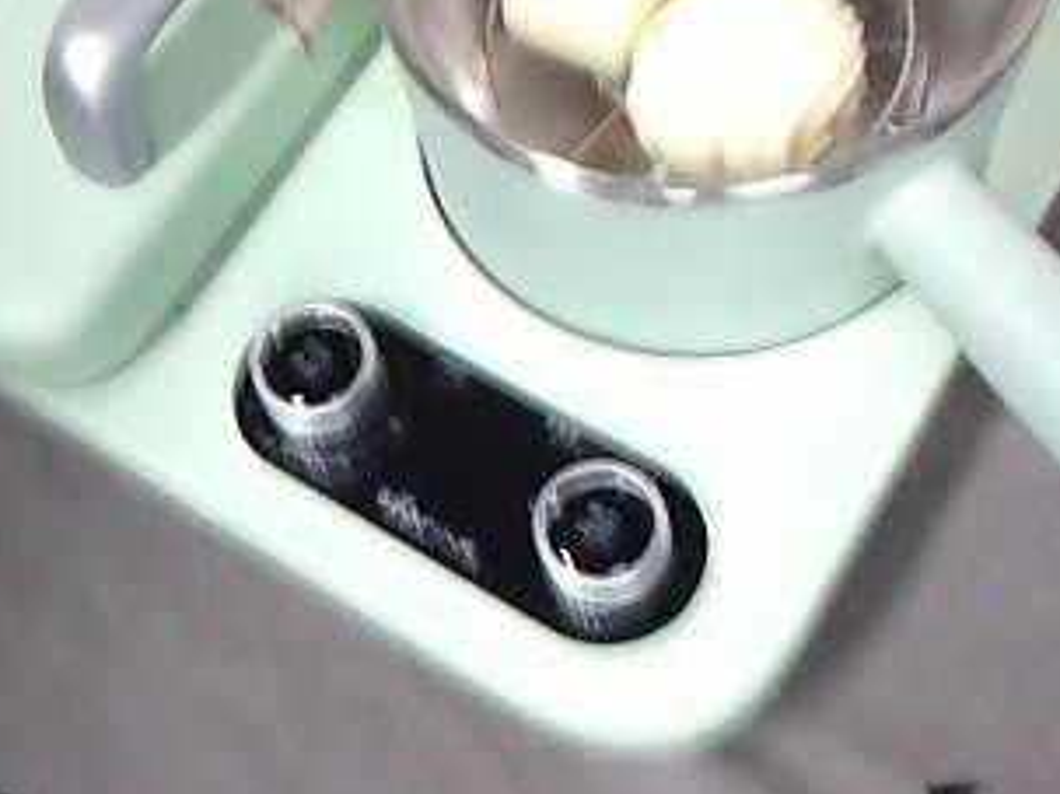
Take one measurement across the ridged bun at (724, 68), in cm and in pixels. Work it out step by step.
True size ≈ 5.3 cm
Edge pixels: (631, 68), (862, 68)
Apparent size = 862 − 631 = 231 px
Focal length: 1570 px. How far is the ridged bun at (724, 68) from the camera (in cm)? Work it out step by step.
Depth = focal length × true size / apparent size = 1570 × 5.3 / 231 = 36.0 cm
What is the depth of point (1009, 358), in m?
0.334
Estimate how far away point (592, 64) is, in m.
0.385
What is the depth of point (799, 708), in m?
0.429
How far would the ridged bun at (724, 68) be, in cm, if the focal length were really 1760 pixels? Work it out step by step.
Depth = focal length × true size / apparent size = 1760 × 5.3 / 231 = 40.4 cm
